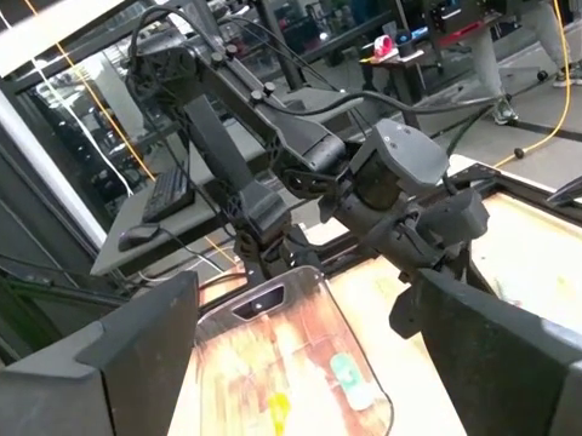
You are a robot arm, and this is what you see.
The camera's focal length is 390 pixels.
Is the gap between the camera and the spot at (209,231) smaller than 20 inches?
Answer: No
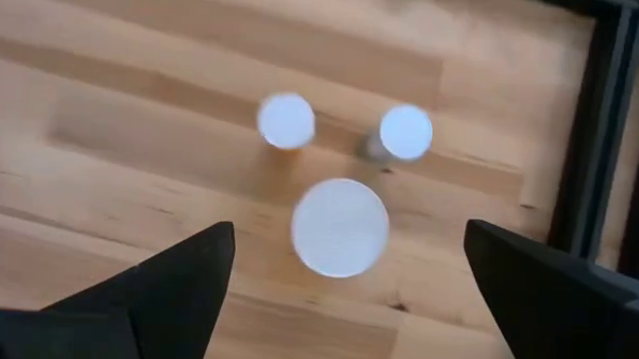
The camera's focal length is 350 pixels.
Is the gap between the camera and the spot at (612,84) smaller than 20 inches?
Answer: Yes
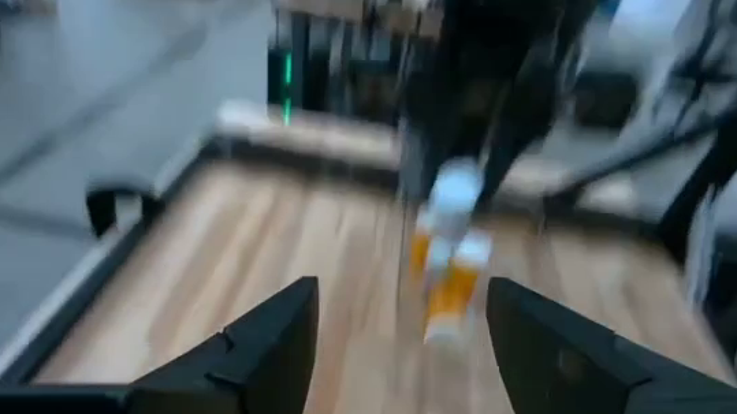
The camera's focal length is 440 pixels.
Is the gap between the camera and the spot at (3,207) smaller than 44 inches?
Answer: No
